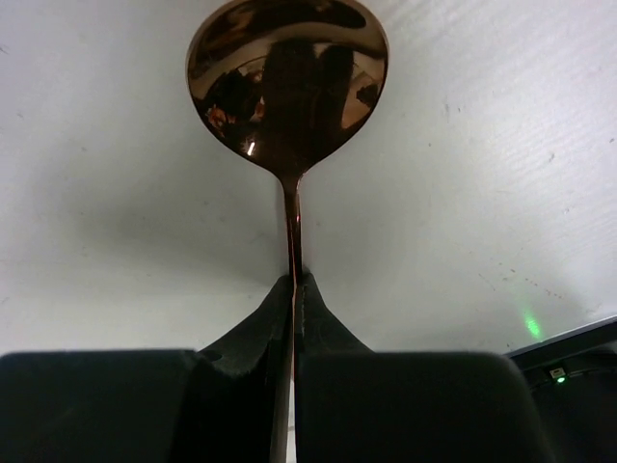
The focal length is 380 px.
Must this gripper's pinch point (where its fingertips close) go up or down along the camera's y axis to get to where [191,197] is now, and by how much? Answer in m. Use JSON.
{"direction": "up", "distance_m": 0.030}

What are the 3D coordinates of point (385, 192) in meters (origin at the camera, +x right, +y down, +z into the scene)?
(0.024, -0.013, 0.122)

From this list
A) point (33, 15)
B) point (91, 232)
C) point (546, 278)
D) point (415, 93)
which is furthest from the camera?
point (546, 278)

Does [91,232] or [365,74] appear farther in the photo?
[91,232]

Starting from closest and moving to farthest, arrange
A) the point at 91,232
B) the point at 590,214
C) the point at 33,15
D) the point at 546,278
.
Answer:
the point at 33,15
the point at 91,232
the point at 590,214
the point at 546,278

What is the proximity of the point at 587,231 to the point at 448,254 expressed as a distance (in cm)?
5.6

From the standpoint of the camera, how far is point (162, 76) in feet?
0.286

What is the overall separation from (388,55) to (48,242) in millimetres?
117

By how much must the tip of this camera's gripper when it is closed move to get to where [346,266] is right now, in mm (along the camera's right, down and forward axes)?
(19, -7, 0)

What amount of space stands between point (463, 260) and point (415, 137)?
6.9cm

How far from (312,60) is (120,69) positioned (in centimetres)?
4.4

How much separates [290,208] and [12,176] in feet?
0.254

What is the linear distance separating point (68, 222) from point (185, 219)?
1.39 inches

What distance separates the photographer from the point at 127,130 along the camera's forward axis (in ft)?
0.315

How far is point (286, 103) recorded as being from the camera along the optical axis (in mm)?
95

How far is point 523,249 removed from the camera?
6.07 inches

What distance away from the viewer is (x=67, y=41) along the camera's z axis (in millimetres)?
80

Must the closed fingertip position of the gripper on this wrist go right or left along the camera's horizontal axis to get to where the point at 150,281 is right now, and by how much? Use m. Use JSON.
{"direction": "left", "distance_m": 0.055}

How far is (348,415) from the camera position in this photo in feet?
0.099

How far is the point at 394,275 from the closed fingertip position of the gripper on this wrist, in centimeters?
4.1

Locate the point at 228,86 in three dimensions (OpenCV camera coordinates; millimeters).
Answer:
(-20, -36, 91)

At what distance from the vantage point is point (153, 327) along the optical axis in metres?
0.167

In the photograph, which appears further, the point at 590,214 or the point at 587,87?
the point at 590,214

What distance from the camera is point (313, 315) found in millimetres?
100

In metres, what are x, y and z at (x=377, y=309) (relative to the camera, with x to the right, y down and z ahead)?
(0.031, 0.034, 0.175)

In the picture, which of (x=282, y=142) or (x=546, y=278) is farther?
(x=546, y=278)

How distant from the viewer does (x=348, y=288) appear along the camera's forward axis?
0.161m
